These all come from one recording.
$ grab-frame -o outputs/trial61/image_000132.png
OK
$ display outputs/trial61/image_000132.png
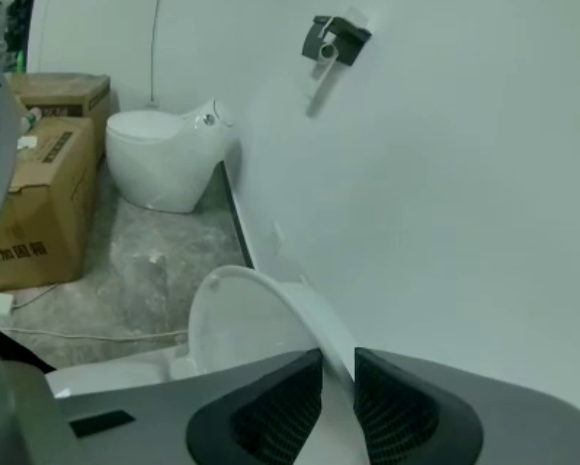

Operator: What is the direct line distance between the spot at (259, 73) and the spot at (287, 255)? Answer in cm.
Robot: 105.6 cm
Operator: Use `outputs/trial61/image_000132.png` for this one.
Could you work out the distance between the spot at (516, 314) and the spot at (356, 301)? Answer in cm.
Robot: 34.6 cm
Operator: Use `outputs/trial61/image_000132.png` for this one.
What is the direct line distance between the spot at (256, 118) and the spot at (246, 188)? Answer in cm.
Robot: 37.9 cm
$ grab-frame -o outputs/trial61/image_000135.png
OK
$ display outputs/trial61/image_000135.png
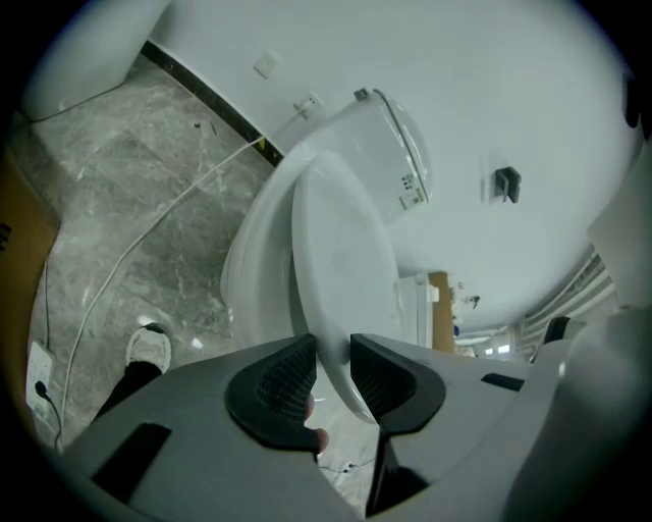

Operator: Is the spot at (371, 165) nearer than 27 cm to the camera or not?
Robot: no
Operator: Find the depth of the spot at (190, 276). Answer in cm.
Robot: 39.2 cm
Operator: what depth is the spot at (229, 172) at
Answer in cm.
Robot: 54.2 cm
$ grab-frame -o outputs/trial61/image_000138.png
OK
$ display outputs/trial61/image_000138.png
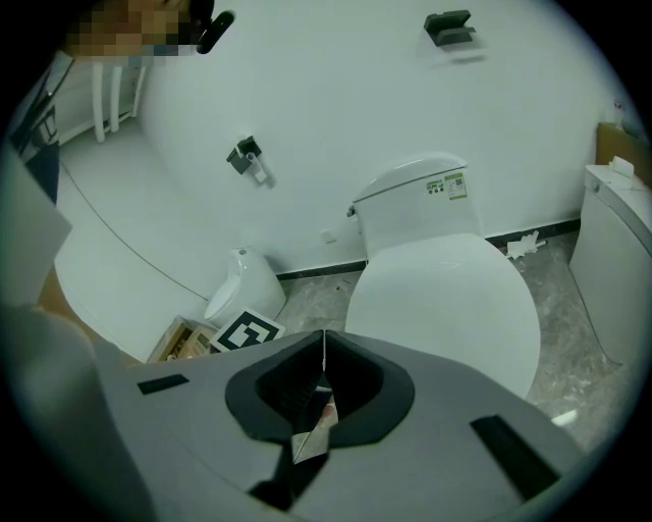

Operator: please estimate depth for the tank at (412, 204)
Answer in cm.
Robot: 41.2 cm
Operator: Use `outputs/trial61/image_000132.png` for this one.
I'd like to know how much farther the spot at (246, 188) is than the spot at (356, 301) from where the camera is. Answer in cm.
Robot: 72.6 cm
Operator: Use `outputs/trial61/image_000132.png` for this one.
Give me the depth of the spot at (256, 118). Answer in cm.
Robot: 113.2 cm
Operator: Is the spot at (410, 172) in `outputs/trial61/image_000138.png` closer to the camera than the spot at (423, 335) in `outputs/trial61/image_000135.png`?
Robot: yes
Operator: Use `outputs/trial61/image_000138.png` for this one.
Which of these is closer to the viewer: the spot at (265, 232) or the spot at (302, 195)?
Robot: the spot at (302, 195)
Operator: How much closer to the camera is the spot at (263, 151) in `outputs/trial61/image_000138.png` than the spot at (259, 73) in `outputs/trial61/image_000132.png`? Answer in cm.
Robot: 40.4 cm
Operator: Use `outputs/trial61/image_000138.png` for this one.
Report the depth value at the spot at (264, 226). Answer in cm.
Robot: 115.0 cm
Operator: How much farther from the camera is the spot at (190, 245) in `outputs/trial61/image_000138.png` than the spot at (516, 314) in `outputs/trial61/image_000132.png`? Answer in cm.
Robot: 100.9 cm
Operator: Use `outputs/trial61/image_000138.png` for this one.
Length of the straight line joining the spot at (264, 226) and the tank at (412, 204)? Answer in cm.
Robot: 105.2 cm
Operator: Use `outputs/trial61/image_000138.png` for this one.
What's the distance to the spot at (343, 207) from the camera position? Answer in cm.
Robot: 83.0 cm
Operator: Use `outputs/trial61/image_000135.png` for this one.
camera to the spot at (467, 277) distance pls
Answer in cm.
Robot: 118.8 cm
